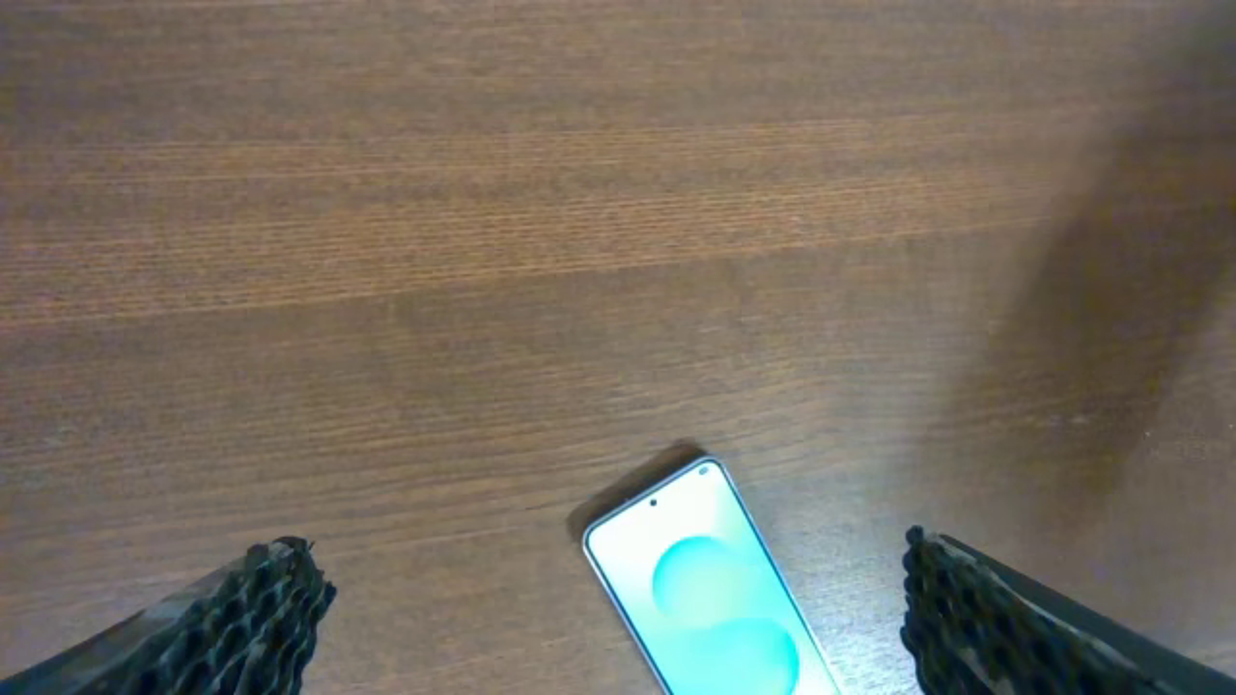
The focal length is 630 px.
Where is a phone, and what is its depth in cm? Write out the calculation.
Pixel: (684, 566)
Edges: (640, 643), (776, 571)
Span in the image = √((776 - 640)² + (643 - 571)²) = 154 px
Real span ≈ 6.8 cm
Distance from the camera = focal length · real span / span in the image = 630 · 6.8 / 154 = 27.8 cm
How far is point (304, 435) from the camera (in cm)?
24.8
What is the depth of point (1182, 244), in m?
0.341
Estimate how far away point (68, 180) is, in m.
0.230
